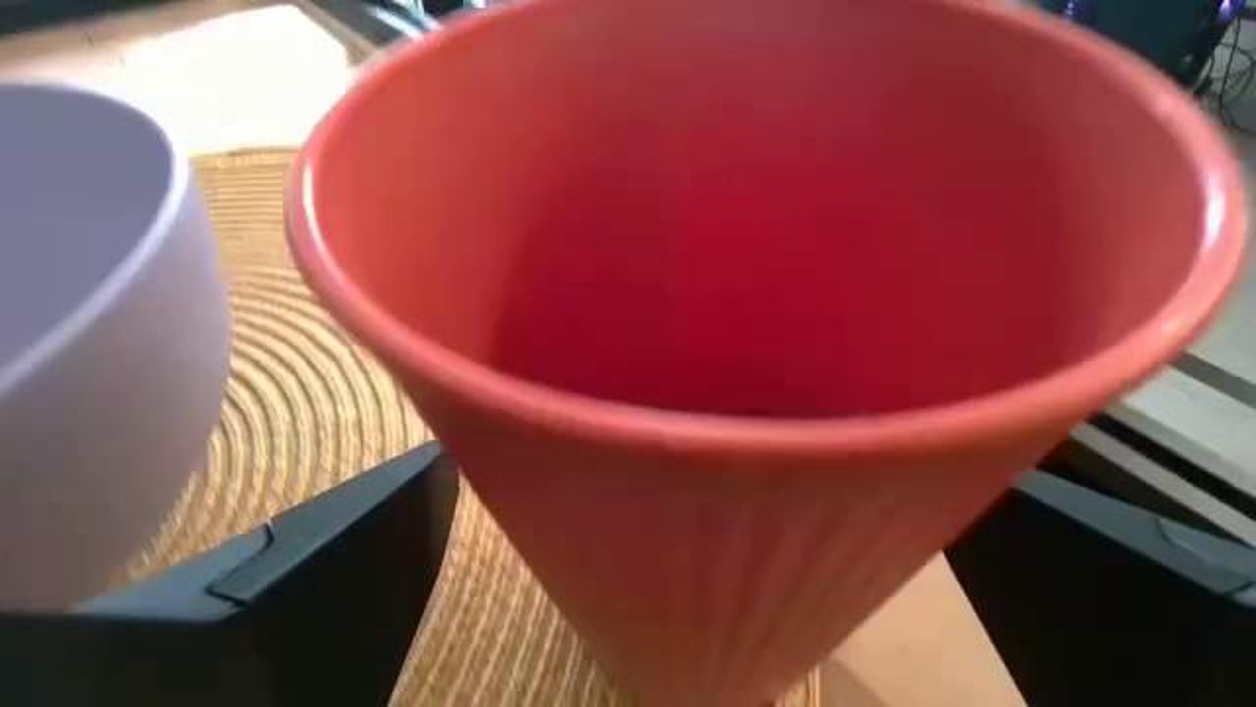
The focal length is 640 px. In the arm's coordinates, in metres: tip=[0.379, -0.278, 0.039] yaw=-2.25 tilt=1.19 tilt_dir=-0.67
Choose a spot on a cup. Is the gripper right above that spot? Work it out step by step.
Cup: pixel (110, 285)
Going straight down, the gripper lands at: (696, 580)
Error right in the image ≈ -0.090 m
Error up in the image ≈ 0.010 m
Image right, in the arm's axes = (cos(yaw), sin(yaw)) = (cos(-2.25), sin(-2.25)) = (-0.628, -0.778)
Image up, in the arm's axes = (-sin(yaw), cos(yaw)) = (0.778, -0.628)
Move = error right · image right + error up · image up = -0.090 · (-0.628, -0.778) + 0.010 · (0.778, -0.628) = (0.064, 0.064) m
Target = tip + move = (0.379, -0.278) + (0.064, 0.064) = (0.443, -0.214) m
Distance to move = √(0.064² + 0.064²) = 0.091 m
Lined up (within 0.02 m)? 0.091 ≥ 0.02, so no
